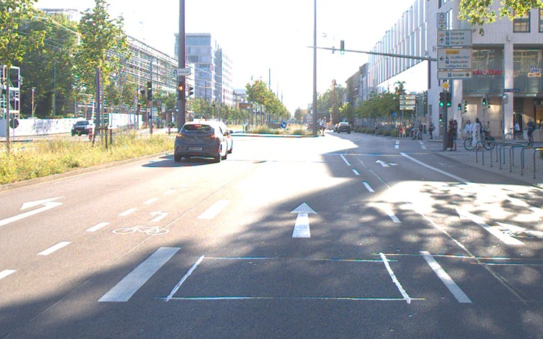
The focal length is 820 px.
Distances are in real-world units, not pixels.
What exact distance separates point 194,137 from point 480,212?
16564 millimetres

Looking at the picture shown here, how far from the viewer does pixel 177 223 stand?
12.7 meters

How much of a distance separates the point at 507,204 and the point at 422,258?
8.16m

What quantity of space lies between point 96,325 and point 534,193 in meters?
15.4

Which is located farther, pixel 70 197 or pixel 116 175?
pixel 116 175

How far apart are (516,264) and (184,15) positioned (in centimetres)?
4053

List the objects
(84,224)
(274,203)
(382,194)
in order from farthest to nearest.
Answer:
(382,194) > (274,203) > (84,224)

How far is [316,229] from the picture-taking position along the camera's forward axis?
471 inches

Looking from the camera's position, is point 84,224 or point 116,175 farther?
point 116,175

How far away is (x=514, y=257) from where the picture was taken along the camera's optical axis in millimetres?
9908

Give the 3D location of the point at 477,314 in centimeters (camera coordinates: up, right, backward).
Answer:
(-115, 172, -679)

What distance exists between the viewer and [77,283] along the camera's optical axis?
26.9ft

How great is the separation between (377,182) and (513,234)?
32.0 feet

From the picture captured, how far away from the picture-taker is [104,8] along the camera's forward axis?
32.4m

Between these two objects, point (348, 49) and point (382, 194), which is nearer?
point (382, 194)

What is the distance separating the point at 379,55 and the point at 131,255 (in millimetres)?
39344

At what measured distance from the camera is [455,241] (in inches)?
436

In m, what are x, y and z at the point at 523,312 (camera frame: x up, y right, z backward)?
(-1.17, 2.15, -6.92)

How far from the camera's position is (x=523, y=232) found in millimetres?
12287

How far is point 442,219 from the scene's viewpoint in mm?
13652

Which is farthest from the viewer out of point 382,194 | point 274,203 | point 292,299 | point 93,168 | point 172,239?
point 93,168

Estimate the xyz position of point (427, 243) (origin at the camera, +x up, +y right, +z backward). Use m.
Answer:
(-0.94, 2.07, -10.85)

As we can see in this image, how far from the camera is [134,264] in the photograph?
29.8 ft
